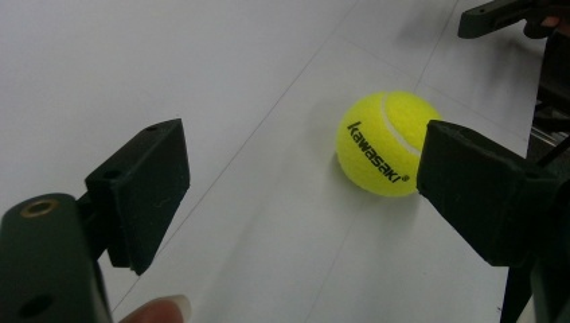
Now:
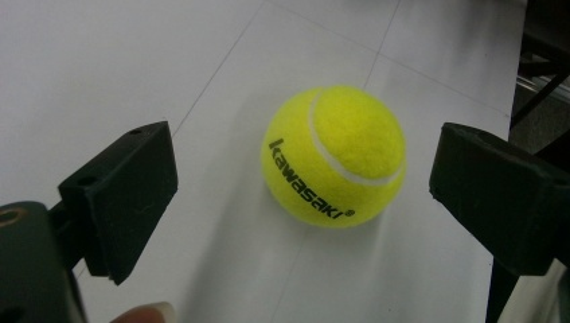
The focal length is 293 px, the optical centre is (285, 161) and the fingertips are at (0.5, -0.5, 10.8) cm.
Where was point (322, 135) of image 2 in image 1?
[392, 119]
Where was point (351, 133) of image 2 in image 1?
[412, 119]
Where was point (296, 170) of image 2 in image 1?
[370, 142]
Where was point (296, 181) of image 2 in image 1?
[369, 150]
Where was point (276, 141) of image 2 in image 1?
[354, 124]
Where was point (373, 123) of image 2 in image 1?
[427, 114]
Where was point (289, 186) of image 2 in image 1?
[363, 154]
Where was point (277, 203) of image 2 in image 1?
[343, 176]
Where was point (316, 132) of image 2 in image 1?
[387, 117]
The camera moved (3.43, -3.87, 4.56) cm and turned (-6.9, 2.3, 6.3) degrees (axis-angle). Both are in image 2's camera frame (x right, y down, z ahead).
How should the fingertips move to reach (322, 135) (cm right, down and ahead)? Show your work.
In image 1: (392, 119)
Lens distortion: small
Corrected for the turn = (392, 119) rotated by (6.9, -2.3, -6.3) degrees = (374, 72)
Disparity in y = 72 - 135 = -63 px
Pixels from centre = 72 - 161 = -89 px
Depth = (focal length * move down - pixels from centre * move ahead) / disparity = (293 * (-3.87) - (-89) * 4.56) / (-63) = (-1133.91 - (-405.84)) / (-63) = -728.07 / (-63) = 11.6 cm
Right of the camera = (x - centre x) * depth / focal length = (322 - 285) * 11.6 / 293 = 1.5 cm
Down from the camera = (y - centre y) * depth / focal length = (135 - 161) * 11.6 / 293 = -1.0 cm
From the fingertips = (right, down, depth) - fingertips = (1.5, -1.0, 11.6) - (0.5, -0.5, 10.8) = (1.0, -0.5, 0.8) cm
Between the fingers? maybe
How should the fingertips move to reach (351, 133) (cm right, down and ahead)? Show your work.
In image 1: (412, 119)
Lens distortion: small
Corrected for the turn = (412, 119) rotated by (6.9, -2.3, -6.3) degrees = (394, 70)
Disparity in y = 70 - 133 = -63 px
Pixels from centre = 70 - 161 = -91 px
Depth = (focal length * move down - pixels from centre * move ahead) / disparity = (293 * (-3.87) - (-91) * 4.56) / (-63) = (-1133.91 - (-414.96)) / (-63) = -718.95 / (-63) = 11.4 cm
Right of the camera = (x - centre x) * depth / focal length = (351 - 285) * 11.4 / 293 = 2.6 cm
Down from the camera = (y - centre y) * depth / focal length = (133 - 161) * 11.4 / 293 = -1.1 cm
From the fingertips = (right, down, depth) - fingertips = (2.6, -1.1, 11.4) - (0.5, -0.5, 10.8) = (2.1, -0.6, 0.6) cm
Between the fingers? maybe
